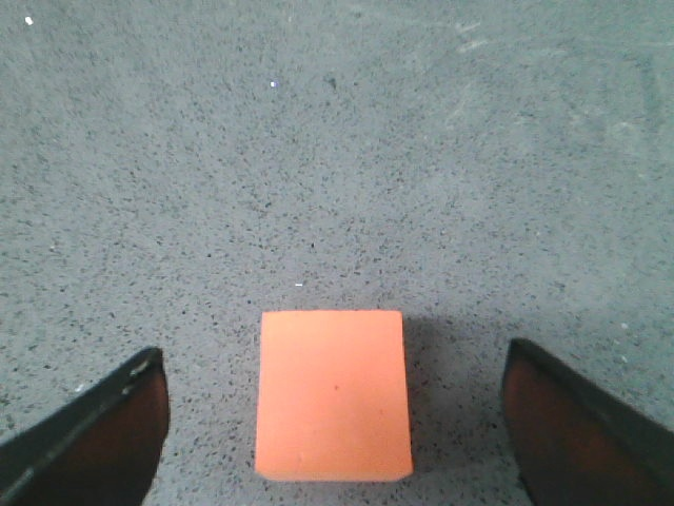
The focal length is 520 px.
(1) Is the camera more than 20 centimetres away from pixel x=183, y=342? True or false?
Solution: true
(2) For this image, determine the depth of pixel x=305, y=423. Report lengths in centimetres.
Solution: 19.7 centimetres
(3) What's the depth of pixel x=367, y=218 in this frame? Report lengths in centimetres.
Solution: 31.4 centimetres
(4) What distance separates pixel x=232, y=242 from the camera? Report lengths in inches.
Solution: 12.0 inches
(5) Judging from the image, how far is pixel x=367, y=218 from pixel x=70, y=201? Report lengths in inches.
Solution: 7.1 inches
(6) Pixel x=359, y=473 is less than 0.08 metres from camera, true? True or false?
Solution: false
